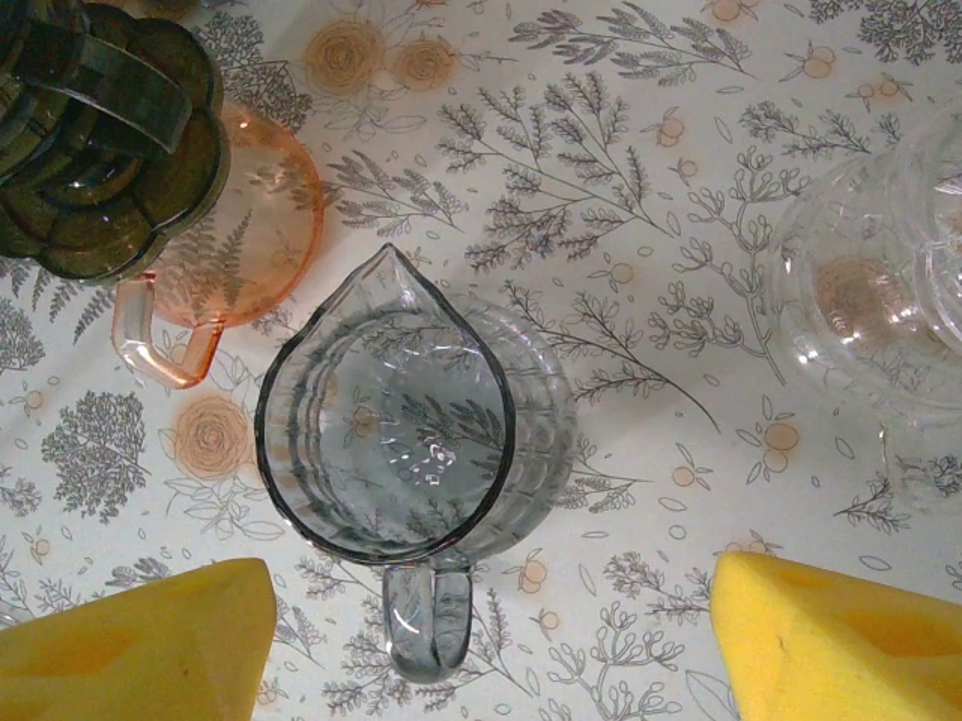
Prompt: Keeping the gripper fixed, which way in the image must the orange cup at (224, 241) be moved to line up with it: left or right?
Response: Right

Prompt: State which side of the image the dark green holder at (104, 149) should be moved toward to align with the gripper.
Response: Right

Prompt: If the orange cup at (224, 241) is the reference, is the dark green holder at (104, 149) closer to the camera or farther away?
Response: Closer

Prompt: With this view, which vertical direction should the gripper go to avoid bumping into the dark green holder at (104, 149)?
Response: Down

